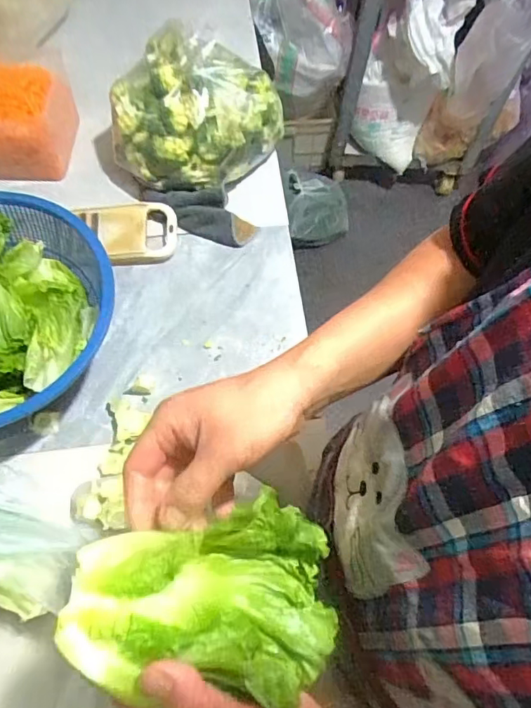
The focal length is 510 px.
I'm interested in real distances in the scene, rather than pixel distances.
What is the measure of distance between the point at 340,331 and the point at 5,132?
0.705 meters

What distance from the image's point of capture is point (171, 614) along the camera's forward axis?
31.3cm

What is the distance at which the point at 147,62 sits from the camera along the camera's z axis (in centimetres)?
79.8

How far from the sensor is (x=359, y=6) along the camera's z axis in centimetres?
155.5

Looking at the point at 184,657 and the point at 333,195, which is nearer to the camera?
the point at 184,657

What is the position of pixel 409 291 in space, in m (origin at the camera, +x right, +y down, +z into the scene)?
(0.114, -0.049, 0.401)

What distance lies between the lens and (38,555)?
56.0 centimetres

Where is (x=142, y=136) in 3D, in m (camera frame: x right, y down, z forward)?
(-0.189, -0.336, 0.797)

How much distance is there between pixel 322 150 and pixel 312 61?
0.393 meters

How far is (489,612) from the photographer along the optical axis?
24.7 cm

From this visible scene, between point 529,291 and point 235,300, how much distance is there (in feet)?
1.896

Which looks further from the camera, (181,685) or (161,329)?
(161,329)

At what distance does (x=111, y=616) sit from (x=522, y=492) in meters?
0.241

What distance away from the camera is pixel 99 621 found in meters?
0.302

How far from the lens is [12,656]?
557 millimetres

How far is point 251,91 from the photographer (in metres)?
0.821

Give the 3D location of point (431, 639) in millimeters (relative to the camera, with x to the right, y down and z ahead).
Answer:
(91, 157, 276)

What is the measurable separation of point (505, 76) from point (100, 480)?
158.8cm

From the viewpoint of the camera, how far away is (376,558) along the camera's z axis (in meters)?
0.329

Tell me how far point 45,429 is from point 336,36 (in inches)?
60.04

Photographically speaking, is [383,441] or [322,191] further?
[322,191]

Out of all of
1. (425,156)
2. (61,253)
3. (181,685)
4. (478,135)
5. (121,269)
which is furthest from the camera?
(425,156)

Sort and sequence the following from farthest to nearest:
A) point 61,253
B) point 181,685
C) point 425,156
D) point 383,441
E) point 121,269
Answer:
point 425,156
point 121,269
point 61,253
point 383,441
point 181,685
